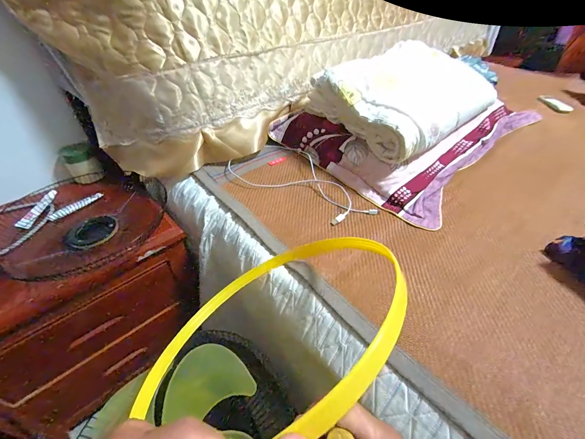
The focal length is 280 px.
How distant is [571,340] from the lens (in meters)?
0.36

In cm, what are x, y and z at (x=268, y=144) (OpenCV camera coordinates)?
(-6.5, -20.3, 74.9)

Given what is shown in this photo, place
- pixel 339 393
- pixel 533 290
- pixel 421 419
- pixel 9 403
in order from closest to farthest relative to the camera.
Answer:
1. pixel 339 393
2. pixel 421 419
3. pixel 533 290
4. pixel 9 403

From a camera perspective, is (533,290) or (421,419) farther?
(533,290)

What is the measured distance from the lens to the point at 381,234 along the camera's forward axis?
0.54 m

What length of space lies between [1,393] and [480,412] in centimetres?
84.4

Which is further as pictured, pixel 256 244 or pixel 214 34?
pixel 214 34

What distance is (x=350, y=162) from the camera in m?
0.65

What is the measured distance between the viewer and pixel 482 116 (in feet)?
2.56

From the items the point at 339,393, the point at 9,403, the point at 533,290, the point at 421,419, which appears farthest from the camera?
the point at 9,403

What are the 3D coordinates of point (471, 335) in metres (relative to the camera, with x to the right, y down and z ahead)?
(0.248, 0.161, 0.383)

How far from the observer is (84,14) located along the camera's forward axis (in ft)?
1.72

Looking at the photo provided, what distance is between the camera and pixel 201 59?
1.987 ft

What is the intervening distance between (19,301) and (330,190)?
2.091 feet

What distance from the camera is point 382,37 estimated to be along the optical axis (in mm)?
918

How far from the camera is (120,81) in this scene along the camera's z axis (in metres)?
0.59

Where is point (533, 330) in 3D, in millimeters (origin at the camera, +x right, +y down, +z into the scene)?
(333, 154, 381)

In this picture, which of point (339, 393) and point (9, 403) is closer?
point (339, 393)

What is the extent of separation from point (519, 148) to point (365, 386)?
0.84m

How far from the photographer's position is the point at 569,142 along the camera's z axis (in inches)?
28.51

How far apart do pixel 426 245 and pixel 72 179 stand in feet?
2.85

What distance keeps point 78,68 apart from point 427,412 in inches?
35.04

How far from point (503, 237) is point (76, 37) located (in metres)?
0.92
